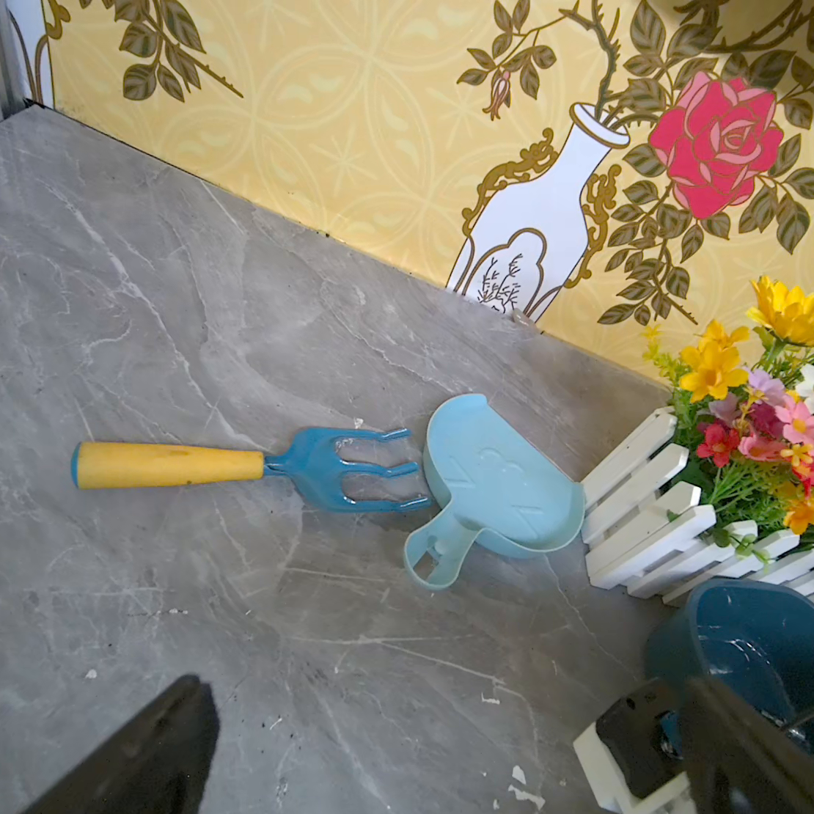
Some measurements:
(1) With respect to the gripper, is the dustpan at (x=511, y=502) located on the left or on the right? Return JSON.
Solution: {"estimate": "right"}
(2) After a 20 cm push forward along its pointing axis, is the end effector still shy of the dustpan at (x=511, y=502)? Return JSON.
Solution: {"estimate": true}
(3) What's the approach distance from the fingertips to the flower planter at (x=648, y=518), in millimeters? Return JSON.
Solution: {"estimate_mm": 224}
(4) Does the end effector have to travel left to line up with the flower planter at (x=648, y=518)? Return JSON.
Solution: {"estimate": false}
